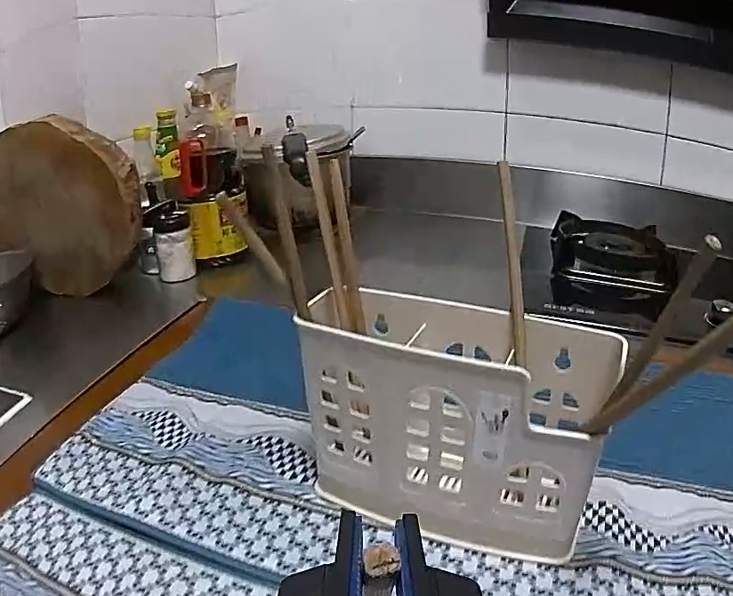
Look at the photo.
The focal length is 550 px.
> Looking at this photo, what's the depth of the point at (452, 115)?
1.086 m
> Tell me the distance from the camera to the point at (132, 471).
0.409 m
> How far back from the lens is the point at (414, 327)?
0.359 m
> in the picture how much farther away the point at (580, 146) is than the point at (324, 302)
0.662 m
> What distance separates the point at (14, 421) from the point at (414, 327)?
0.466 m
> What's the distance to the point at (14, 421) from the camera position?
0.512 m
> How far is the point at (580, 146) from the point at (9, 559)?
1.115 m
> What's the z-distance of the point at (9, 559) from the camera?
0.318 m
